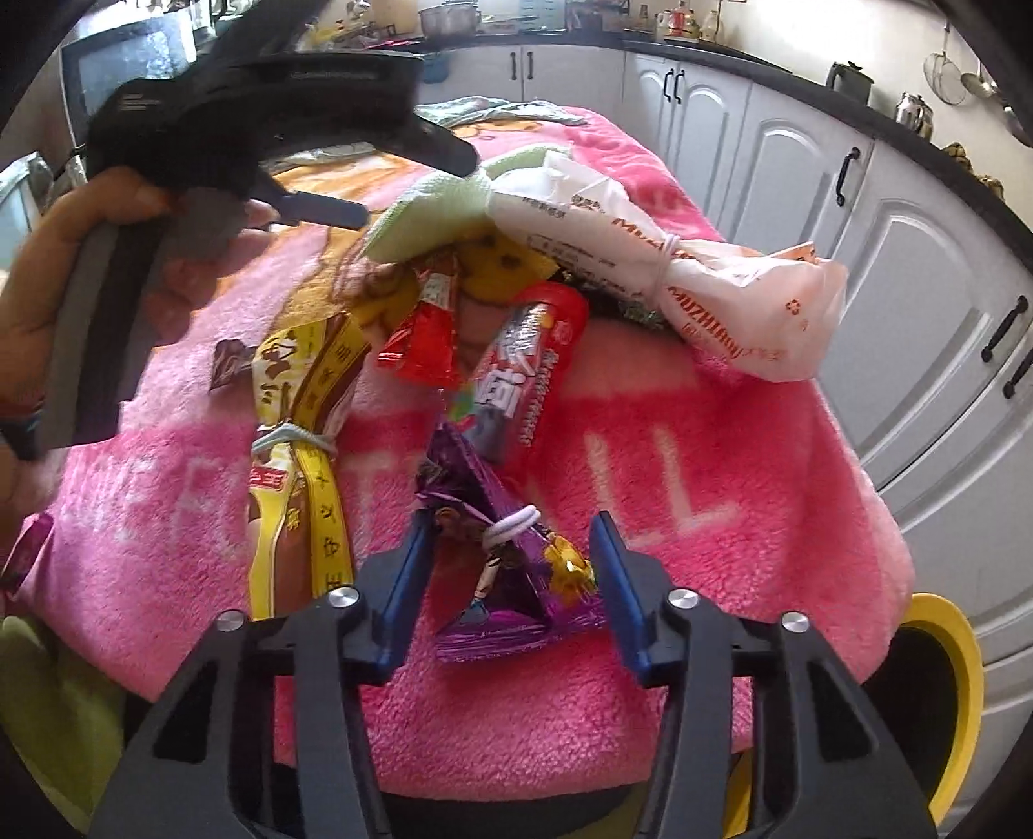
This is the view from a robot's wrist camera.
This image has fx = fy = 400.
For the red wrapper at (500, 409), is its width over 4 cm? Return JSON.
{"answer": false}
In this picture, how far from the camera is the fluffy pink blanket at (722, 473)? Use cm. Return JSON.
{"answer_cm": 13.7}
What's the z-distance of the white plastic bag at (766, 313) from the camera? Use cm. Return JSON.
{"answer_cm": 12.4}
